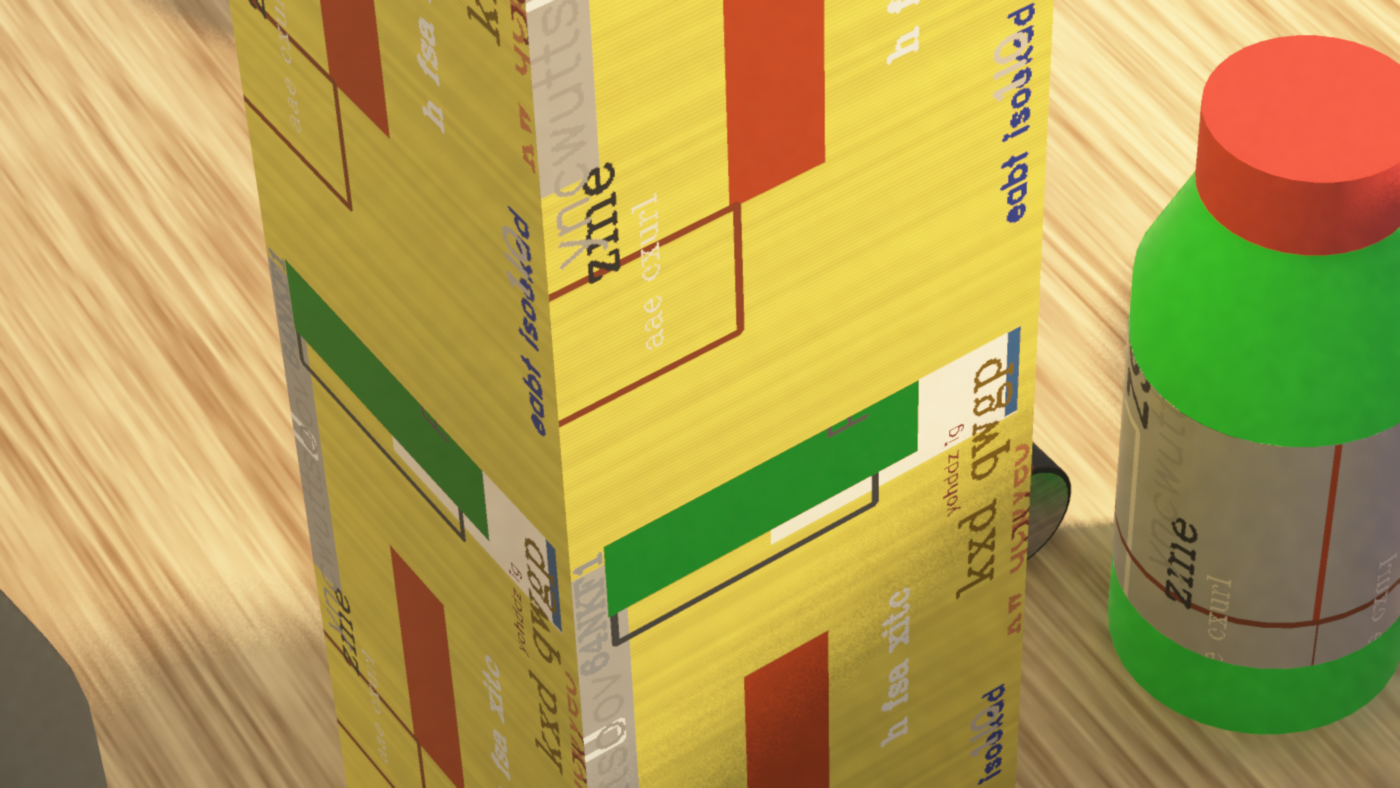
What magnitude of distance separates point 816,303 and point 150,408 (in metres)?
0.22

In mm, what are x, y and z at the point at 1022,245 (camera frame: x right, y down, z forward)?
(37, -17, 433)

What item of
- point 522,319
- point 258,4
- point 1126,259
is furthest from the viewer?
point 1126,259

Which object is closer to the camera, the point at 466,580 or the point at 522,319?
the point at 522,319

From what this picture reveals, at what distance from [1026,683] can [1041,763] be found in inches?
0.61

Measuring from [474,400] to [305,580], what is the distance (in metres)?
0.17

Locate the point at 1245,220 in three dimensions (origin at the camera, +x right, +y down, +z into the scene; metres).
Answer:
(0.072, -0.023, 0.499)

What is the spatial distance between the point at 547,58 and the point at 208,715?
222 millimetres

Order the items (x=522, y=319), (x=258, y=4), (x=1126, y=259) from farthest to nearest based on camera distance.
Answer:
(x=1126, y=259) → (x=258, y=4) → (x=522, y=319)

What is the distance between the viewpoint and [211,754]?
1.838 ft

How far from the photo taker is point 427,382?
0.43 meters

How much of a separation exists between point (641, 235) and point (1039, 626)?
19.8 cm

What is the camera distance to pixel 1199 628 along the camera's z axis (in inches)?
21.46

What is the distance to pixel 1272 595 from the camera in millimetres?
535

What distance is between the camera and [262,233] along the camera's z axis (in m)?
0.64

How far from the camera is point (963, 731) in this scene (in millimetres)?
489

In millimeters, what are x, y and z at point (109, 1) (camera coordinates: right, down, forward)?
(-108, -72, 687)

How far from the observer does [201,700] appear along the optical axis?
568 mm

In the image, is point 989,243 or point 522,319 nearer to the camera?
point 522,319

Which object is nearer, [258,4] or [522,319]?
[522,319]

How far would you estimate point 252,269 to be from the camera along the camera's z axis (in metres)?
0.64

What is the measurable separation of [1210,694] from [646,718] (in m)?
0.14

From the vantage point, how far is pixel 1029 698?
563 millimetres
